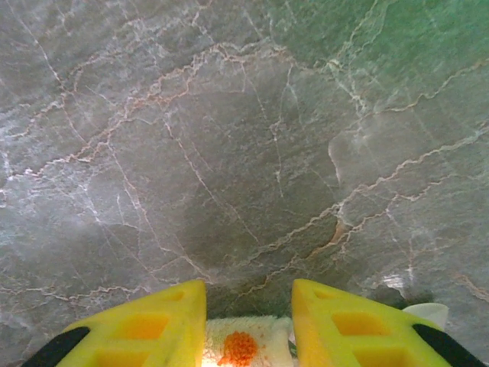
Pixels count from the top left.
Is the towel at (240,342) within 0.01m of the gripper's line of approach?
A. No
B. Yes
A
